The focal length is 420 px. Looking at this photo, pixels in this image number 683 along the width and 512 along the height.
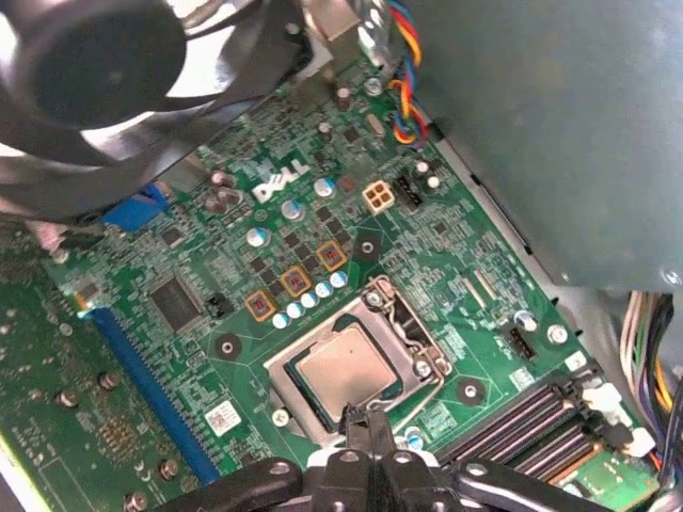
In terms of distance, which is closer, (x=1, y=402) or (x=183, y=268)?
(x=1, y=402)

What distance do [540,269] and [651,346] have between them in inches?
1.97

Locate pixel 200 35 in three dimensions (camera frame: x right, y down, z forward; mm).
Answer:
(-37, -59, 110)

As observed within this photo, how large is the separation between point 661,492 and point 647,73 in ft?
0.53

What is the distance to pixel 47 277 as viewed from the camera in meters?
0.17

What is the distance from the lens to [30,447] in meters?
0.12

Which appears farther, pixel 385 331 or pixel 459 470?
pixel 385 331

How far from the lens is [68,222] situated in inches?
4.98

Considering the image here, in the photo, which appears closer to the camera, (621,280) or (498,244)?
(621,280)

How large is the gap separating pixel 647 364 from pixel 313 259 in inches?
5.52

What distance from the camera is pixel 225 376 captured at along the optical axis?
0.18m

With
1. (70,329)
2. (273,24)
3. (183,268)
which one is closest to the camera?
(273,24)

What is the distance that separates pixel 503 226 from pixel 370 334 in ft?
0.24

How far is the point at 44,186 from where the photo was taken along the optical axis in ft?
0.38

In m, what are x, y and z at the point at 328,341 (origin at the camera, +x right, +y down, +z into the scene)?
(-0.006, 0.034, 0.177)

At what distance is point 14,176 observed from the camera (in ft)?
0.35

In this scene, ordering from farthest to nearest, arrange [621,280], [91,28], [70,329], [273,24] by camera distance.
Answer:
1. [70,329]
2. [621,280]
3. [273,24]
4. [91,28]

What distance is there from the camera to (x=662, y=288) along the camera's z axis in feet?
0.39

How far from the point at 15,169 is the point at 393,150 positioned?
0.438 ft

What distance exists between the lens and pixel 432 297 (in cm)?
18.1

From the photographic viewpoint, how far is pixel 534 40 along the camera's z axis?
0.10 metres

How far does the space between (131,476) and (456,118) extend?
17.7cm

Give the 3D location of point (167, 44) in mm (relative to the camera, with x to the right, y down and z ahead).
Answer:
(-38, -48, 92)
